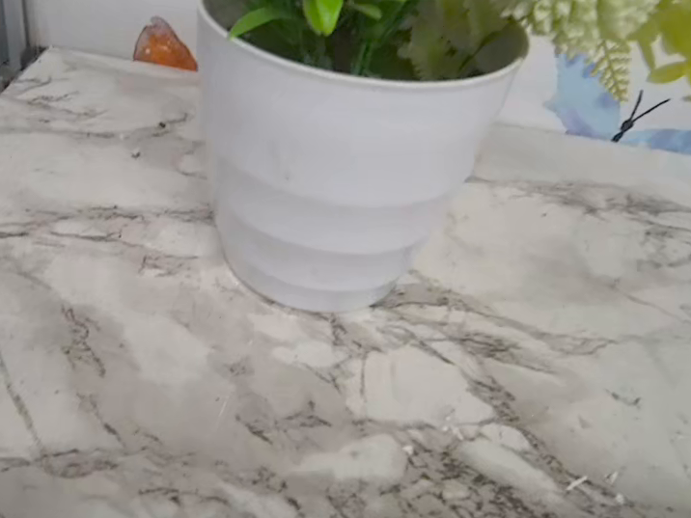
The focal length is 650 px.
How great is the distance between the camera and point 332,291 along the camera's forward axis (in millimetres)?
286

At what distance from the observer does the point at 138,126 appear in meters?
0.387

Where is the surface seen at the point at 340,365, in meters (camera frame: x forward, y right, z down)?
(0.278, -0.005, 0.041)

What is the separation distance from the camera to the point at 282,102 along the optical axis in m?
0.219

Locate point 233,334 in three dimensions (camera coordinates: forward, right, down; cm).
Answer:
(27.7, -5.0, 3.0)

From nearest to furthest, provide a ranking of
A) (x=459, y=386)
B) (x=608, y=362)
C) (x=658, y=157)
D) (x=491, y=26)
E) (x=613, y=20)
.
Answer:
(x=613, y=20) < (x=491, y=26) < (x=459, y=386) < (x=608, y=362) < (x=658, y=157)

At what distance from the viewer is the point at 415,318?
309 mm

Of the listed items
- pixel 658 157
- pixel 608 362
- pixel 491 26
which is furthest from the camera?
pixel 658 157

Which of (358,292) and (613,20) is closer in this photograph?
(613,20)

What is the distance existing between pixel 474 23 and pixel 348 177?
2.83 inches

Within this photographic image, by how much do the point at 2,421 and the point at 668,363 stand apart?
0.920 ft

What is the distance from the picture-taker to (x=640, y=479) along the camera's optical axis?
272 mm

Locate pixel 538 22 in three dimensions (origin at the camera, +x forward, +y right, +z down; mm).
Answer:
(225, 59, -72)

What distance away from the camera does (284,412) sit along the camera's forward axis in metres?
0.253

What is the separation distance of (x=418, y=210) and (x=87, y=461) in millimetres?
150

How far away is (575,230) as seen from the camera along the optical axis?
0.390m

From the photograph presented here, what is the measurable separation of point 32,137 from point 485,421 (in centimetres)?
28.1

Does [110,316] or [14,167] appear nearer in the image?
[110,316]

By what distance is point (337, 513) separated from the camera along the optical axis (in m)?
0.229

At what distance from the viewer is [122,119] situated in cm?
39.1

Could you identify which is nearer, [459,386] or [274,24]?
[274,24]

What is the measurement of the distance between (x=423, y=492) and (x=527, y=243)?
16.8 centimetres

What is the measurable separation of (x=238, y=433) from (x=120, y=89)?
27.1 cm
